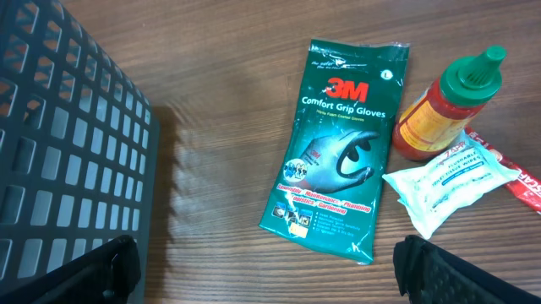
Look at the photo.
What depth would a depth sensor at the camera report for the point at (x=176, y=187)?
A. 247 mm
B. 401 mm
B. 401 mm

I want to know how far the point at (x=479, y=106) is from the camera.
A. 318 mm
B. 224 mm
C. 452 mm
B. 224 mm

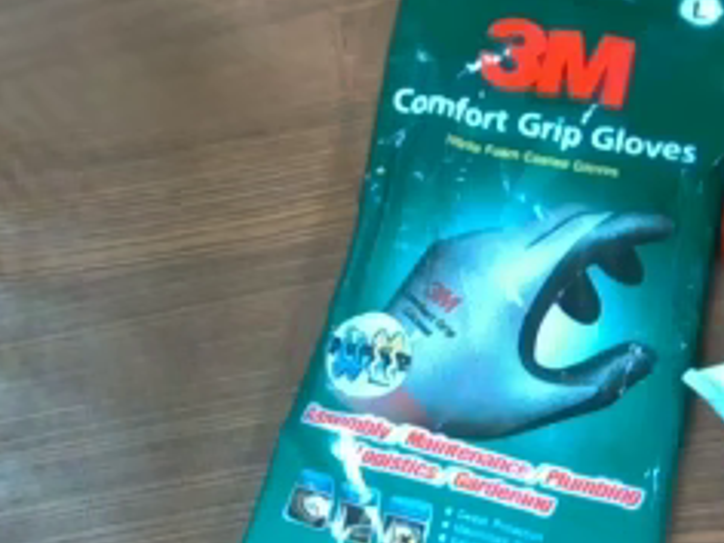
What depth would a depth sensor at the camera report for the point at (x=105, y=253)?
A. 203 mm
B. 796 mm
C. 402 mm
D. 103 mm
C. 402 mm

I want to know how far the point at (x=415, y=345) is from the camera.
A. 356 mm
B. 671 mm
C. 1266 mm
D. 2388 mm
A. 356 mm

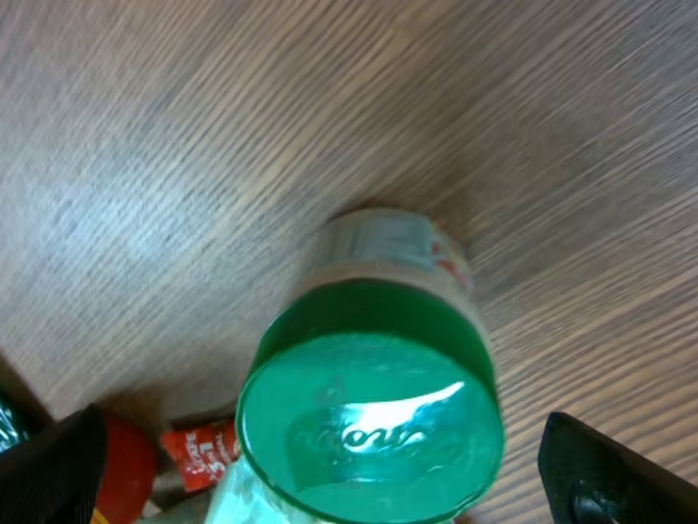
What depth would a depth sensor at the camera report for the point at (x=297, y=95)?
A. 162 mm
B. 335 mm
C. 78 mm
A. 162 mm

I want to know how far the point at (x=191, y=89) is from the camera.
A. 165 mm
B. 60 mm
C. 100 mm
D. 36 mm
A. 165 mm

